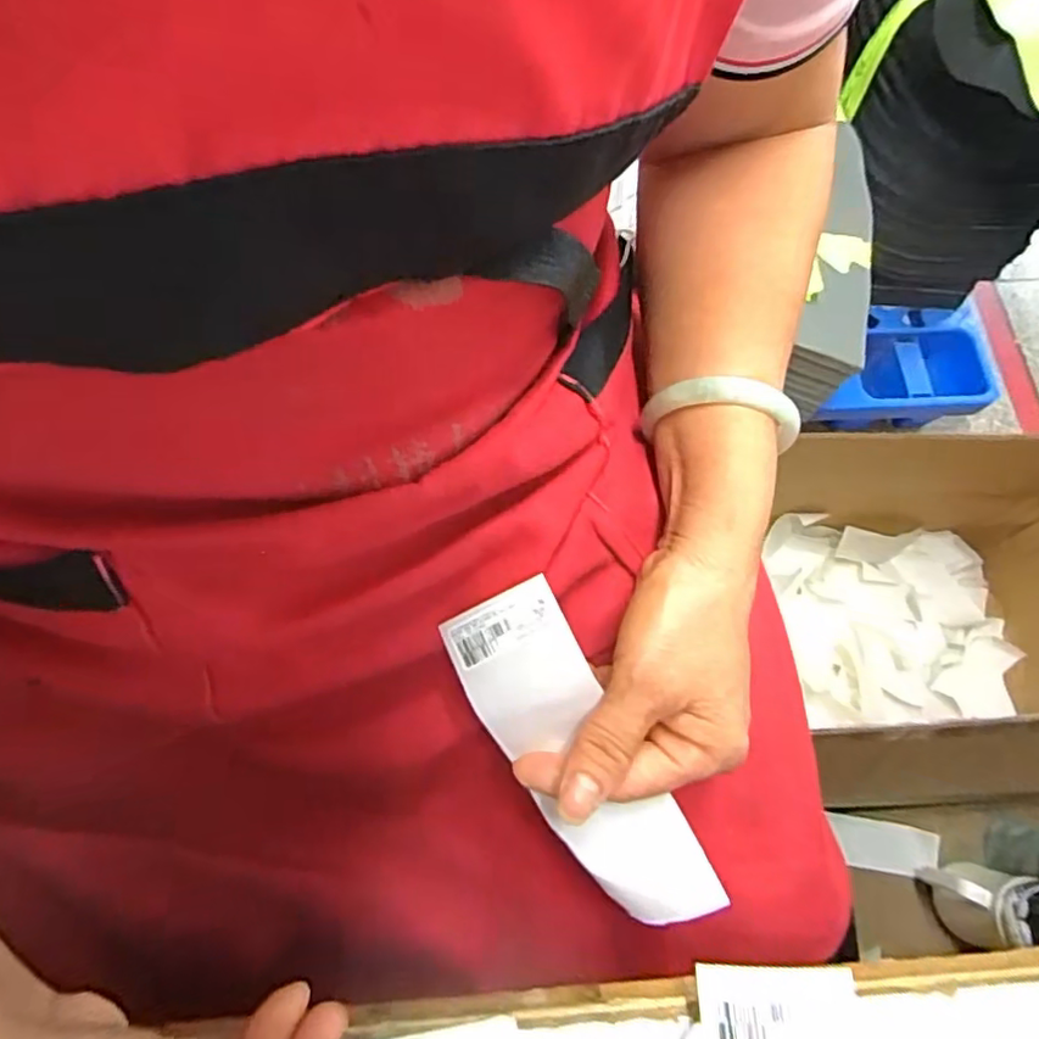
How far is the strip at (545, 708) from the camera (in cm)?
28.5
